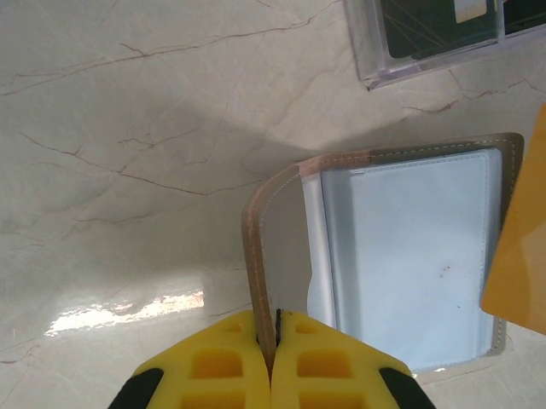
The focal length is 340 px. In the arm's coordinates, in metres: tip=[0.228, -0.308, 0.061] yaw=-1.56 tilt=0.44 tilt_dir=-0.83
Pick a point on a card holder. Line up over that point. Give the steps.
Card holder: at (285, 251)
Where the gripper would land: (233, 276)
Gap right in the image ≈ 0.009 m
Gap up in the image ≈ 0.019 m
Image right, in the arm's axes = (cos(yaw), sin(yaw)) = (cos(-1.56), sin(-1.56)) = (0.011, -1.000)
Image up, in the arm's axes = (-sin(yaw), cos(yaw)) = (1.000, 0.011)
Move = gap right * image right + gap up * image up = 0.009 * (0.011, -1.000) + 0.019 * (1.000, 0.011) = (0.019, -0.009) m
New position = tip + move = (0.228, -0.308) + (0.019, -0.009) = (0.247, -0.317) m
Length of the move = sqrt(0.019^2 + (-0.009)^2) = 0.021 m
Lined up already (within 0.02 m)? 0.021 >= 0.02, so no
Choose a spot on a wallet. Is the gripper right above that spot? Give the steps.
Wallet: at (372, 242)
Where the gripper would land: (233, 276)
Gap right in the image ≈ 0.051 m
Gap up in the image ≈ 0.014 m
Image right, in the arm's axes = (cos(yaw), sin(yaw)) = (cos(-1.56), sin(-1.56)) = (0.011, -1.000)
Image up, in the arm's axes = (-sin(yaw), cos(yaw)) = (1.000, 0.011)
Move = gap right * image right + gap up * image up = 0.051 * (0.011, -1.000) + 0.014 * (1.000, 0.011) = (0.015, -0.051) m
New position = tip + move = (0.228, -0.308) + (0.015, -0.051) = (0.243, -0.359) m
Length of the move = sqrt(0.015^2 + (-0.051)^2) = 0.053 m
Lined up (within 0.02 m)? 0.053 >= 0.02, so no
